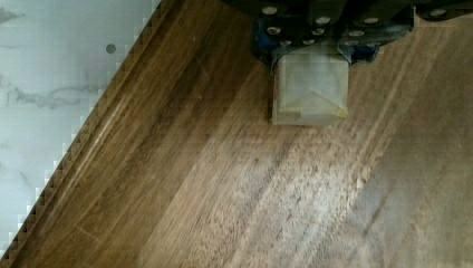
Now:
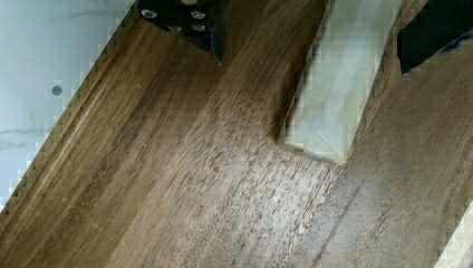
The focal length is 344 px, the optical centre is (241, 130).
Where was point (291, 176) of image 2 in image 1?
[348, 130]
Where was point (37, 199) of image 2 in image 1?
[94, 151]
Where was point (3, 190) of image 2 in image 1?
[58, 145]
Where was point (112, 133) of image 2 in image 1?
[167, 86]
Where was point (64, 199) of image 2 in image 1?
[121, 150]
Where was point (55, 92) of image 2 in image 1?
[109, 49]
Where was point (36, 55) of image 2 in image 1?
[90, 12]
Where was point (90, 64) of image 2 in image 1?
[144, 19]
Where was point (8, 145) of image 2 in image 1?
[63, 101]
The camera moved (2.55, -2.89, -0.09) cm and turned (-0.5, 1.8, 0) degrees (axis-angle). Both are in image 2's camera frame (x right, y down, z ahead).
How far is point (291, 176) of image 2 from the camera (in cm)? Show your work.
Same point in image 1: (348, 130)
Lens distortion: small
Without the rotation = (348, 130) rotated by (0.5, -1.8, 0) degrees = (336, 127)
Parallax in y = 127 - 176 = -49 px
Pixels from centre = 127 - 130 = -3 px
Depth = (focal length · move down - pixels from centre · move ahead) / parallax = (344 · (-2.89) - (-3) · (-0.09)) / (-49) = (-994.16 - 0.27) / (-49) = -994.43 / (-49) = 20.3 cm
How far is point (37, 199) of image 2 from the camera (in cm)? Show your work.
Same point in image 1: (94, 151)
Lens distortion: small
Without the rotation = (94, 151) rotated by (0.5, -1.8, 0) degrees = (81, 148)
Parallax in y = 148 - 199 = -51 px
Pixels from centre = 148 - 130 = 18 px
Depth = (focal length · move down - pixels from centre · move ahead) / parallax = (344 · (-2.89) - 18 · (-0.09)) / (-51) = (-994.16 - (-1.62)) / (-51) = -992.54 / (-51) = 19.5 cm
